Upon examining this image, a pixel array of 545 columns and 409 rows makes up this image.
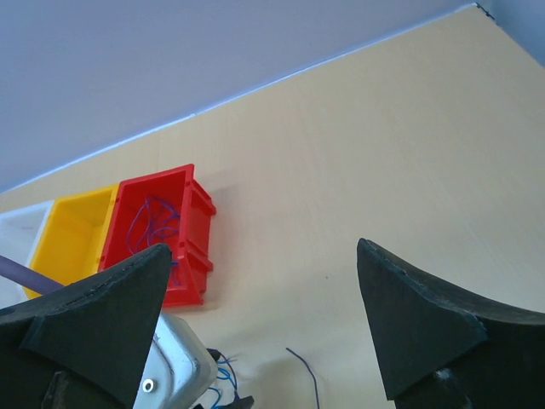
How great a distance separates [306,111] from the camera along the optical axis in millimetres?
550

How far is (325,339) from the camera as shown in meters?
0.362

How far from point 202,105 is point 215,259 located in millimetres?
324

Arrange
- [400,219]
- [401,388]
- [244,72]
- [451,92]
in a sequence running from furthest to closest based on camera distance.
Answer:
[244,72], [451,92], [400,219], [401,388]

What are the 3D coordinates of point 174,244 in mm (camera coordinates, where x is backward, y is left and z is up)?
(-490, 146, -56)

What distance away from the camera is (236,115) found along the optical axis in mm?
603

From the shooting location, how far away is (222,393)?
14.45 inches

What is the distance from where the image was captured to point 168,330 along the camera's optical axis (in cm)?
15.9

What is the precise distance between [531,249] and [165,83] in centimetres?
58.0

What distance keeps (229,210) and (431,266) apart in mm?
277

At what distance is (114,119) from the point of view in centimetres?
63.3

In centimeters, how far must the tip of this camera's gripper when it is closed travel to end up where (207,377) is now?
6.7

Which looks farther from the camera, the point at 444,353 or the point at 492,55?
the point at 492,55

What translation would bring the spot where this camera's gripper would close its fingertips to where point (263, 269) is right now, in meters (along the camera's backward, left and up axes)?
(-0.279, 0.008, -0.061)

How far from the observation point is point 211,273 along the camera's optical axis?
1.476ft

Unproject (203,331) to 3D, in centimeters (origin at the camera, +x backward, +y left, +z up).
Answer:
(-41.2, 8.7, -15.3)

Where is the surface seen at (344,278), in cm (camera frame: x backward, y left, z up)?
(-39.0, -8.1, -8.3)

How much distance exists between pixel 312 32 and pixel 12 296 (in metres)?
0.645

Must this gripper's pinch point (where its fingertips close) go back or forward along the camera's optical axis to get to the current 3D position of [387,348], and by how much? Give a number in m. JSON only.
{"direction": "back", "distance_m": 0.037}

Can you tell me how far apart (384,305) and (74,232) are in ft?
1.779

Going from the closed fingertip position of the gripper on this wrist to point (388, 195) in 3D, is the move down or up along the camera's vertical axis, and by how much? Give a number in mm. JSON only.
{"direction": "up", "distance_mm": 33}

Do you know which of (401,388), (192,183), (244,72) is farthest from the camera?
(244,72)

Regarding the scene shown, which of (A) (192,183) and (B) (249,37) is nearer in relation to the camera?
(A) (192,183)

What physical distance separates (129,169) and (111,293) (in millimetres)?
581

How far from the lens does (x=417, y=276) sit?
101 mm

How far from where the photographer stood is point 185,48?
542 millimetres
